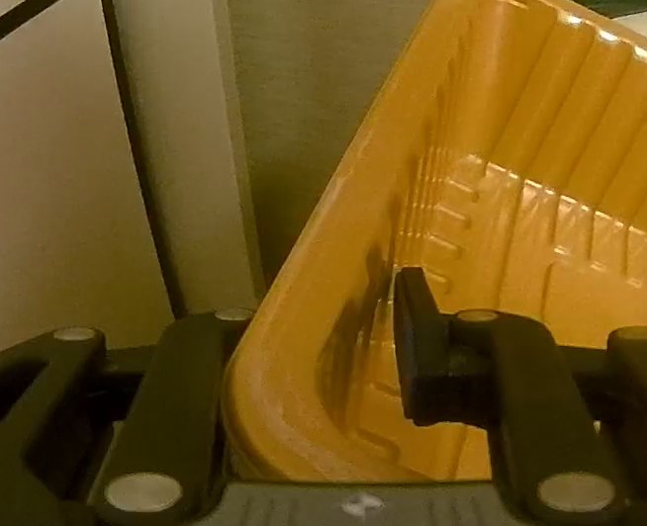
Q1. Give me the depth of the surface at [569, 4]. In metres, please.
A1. ~0.239 metres

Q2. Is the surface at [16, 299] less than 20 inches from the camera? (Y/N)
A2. Y

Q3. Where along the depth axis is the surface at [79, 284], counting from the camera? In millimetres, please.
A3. ~413 millimetres

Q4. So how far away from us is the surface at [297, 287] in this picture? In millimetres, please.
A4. ~117 millimetres

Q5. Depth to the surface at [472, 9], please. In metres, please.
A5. ~0.222 metres

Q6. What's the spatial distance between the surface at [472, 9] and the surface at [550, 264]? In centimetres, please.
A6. ~8.9 centimetres

